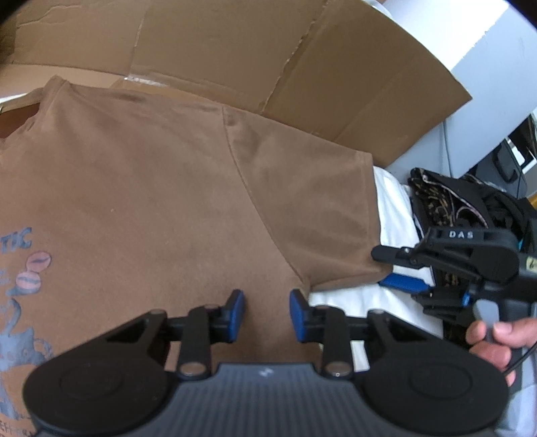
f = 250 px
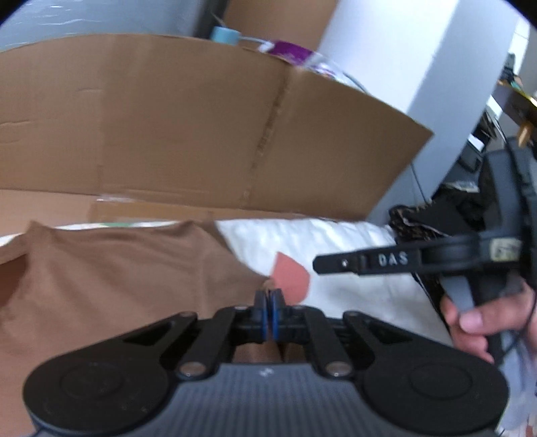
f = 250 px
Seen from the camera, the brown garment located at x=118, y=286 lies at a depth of 17.2 centimetres.
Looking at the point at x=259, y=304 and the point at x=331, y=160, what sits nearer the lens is the point at x=259, y=304.
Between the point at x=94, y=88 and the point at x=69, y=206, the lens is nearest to the point at x=94, y=88.
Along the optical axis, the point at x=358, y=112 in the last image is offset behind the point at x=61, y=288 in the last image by 11.2 centimetres.
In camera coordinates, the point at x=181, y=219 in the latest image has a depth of 29.6 centimetres.
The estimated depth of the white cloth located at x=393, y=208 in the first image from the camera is 28.5 centimetres.
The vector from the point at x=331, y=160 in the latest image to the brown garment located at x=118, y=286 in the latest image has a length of 29.1 centimetres.
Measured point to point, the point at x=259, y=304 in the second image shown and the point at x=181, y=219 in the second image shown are 21.5 centimetres apart.
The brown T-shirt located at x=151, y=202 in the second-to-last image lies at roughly 15.2 centimetres from the camera.
